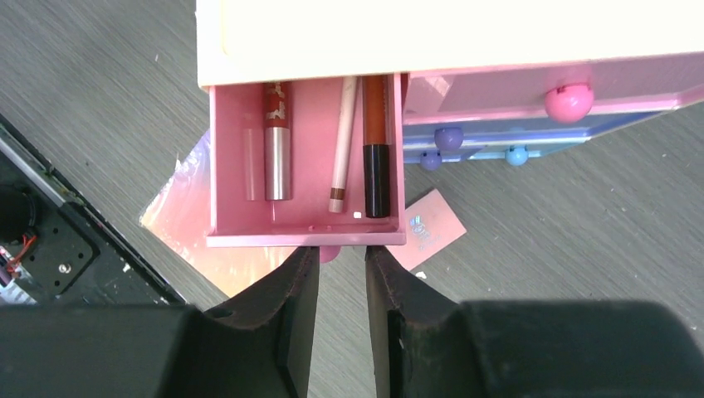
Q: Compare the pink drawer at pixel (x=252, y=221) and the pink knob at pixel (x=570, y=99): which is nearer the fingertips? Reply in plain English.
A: Between the pink drawer at pixel (x=252, y=221) and the pink knob at pixel (x=570, y=99), my fingertips are closest to the pink drawer.
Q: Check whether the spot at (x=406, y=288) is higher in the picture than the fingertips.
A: No.
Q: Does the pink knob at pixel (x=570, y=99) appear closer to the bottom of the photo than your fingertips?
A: No.
